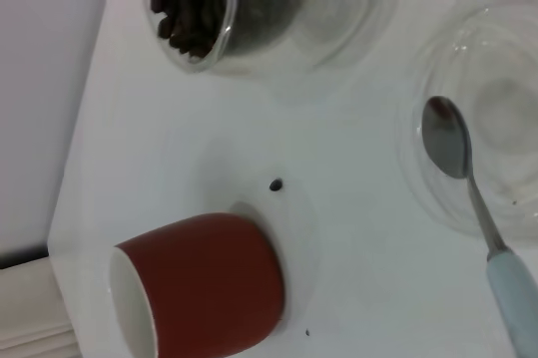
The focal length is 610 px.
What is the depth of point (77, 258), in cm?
81.1
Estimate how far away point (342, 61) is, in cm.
28.8
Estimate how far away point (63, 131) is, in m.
0.684
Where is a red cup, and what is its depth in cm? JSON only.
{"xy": [198, 284], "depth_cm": 34.9}
